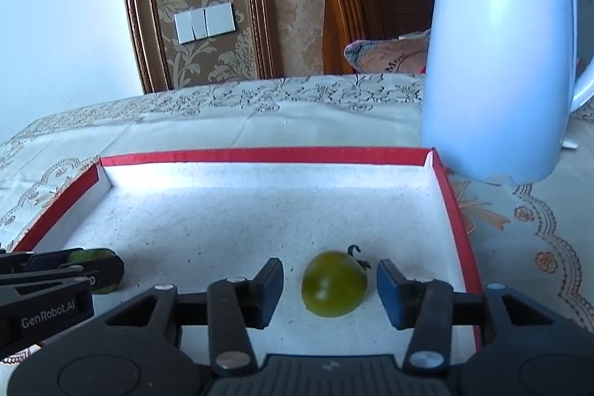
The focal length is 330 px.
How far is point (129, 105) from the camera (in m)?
0.52
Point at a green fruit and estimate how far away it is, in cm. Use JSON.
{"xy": [333, 289], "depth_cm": 15.2}
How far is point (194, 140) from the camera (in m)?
0.36
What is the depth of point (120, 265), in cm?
18.0
